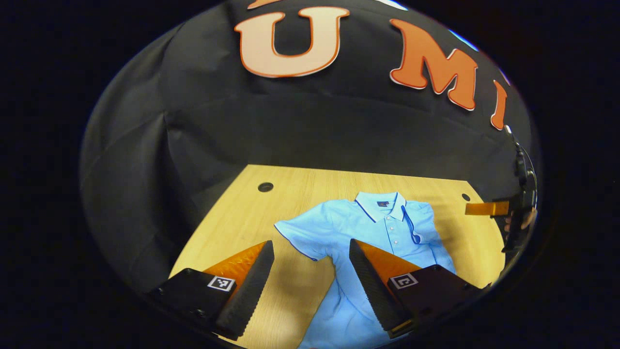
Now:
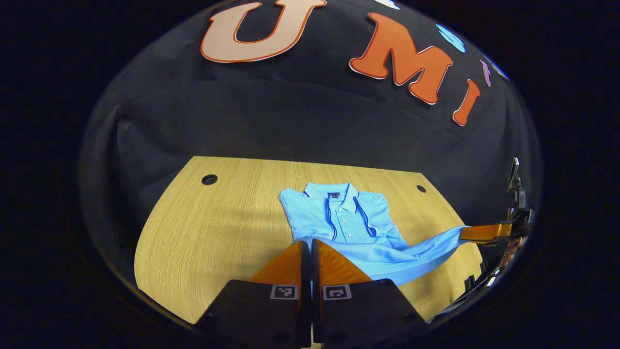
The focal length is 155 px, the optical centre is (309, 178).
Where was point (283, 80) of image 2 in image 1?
[331, 95]
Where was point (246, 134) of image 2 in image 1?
[301, 146]
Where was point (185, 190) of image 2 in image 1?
[242, 196]
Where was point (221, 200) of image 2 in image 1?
[277, 206]
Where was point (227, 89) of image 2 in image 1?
[279, 104]
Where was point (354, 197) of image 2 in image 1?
[402, 205]
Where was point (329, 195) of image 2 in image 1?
[379, 203]
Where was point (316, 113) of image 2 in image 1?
[365, 125]
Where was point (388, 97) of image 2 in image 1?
[431, 106]
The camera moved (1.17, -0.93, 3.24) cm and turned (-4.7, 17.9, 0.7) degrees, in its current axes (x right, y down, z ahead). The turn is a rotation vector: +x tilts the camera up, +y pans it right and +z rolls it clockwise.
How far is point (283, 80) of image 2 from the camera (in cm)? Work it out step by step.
Match in image 1: (331, 95)
Lens distortion: too large to triangulate
Estimated depth ≈ 32.3 cm
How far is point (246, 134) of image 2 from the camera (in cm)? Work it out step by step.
Match in image 1: (301, 146)
Lens distortion: too large to triangulate
Estimated depth ≈ 44.9 cm
